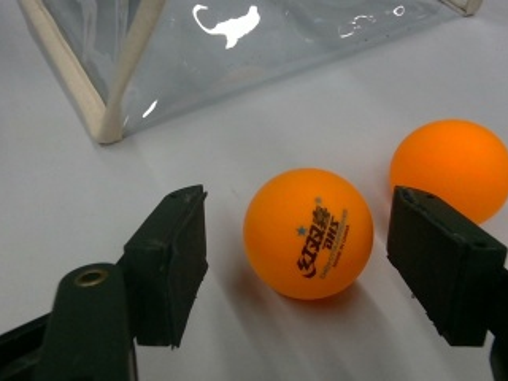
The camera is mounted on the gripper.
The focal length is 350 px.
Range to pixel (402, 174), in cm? Approximately 11.9 cm.
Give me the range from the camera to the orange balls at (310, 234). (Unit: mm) Its depth is about 88 mm.
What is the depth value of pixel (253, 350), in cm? Maybe 10.4 cm.
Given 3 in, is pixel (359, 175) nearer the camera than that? No
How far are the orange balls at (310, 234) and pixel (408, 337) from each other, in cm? Best guess: 5.2 cm.
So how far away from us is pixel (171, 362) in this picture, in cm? Approximately 10.2 cm.
